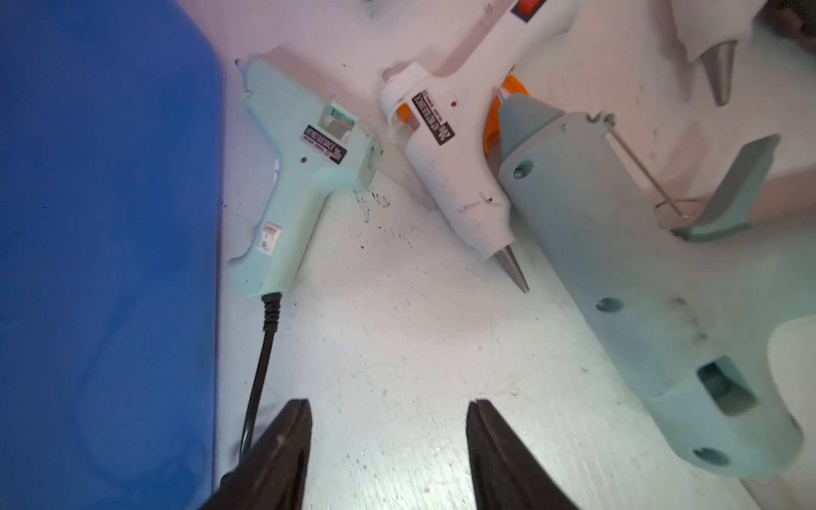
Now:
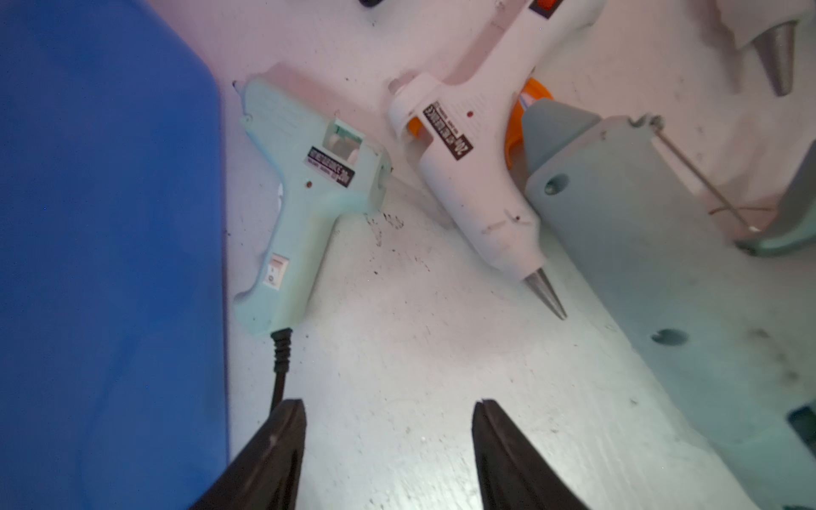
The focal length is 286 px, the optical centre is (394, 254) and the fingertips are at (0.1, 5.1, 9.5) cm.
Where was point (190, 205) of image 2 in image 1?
[190, 174]
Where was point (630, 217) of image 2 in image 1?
[582, 200]
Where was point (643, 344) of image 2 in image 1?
[590, 314]
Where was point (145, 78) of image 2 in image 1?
[154, 51]
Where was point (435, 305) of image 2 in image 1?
[415, 279]
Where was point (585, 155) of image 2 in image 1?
[547, 144]
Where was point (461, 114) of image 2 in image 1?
[446, 103]
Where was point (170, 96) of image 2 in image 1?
[176, 69]
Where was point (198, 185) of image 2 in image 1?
[198, 155]
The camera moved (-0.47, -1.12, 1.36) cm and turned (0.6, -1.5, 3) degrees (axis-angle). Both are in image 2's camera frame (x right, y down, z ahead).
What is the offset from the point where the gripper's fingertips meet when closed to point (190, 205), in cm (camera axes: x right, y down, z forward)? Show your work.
Same point in image 1: (190, 174)
Lens distortion: small, but non-square pixels can throw off triangulation
Estimated depth ~ 16.3 cm
Right of the camera ~ -11.6 cm
Down from the camera ~ -2.6 cm
Offset = (right, down, depth) - fingertips = (-11.6, -2.6, 16.3) - (0.1, 5.1, 9.5) = (-11.7, -7.7, 6.8) cm
Between the fingers? no
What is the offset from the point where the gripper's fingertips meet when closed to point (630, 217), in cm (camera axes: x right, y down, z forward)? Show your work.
Same point in image 1: (582, 200)
Lens distortion: small
Corrected for the turn = (582, 200) rotated by (-0.6, 1.5, -3) degrees = (589, 192)
Shift in x = 589 - 630 = -41 px
Pixels from centre = 589 - 394 = 195 px
Depth = (focal length * move right - pixels from centre * move ahead) / shift = (286 * (-0.47) - 195 * 1.36) / (-41) = (-134.42 - 265.2) / (-41) = -399.62 / (-41) = 9.7 cm
Right of the camera = (x - centre x) * depth / focal length = (630 - 394) * 9.7 / 286 = 8.0 cm
Down from the camera = (y - centre y) * depth / focal length = (217 - 254) * 9.7 / 286 = -1.3 cm
Offset = (right, down, depth) - fingertips = (8.0, -1.3, 9.7) - (0.1, 5.1, 9.5) = (7.9, -6.4, 0.2) cm
Between the fingers? no
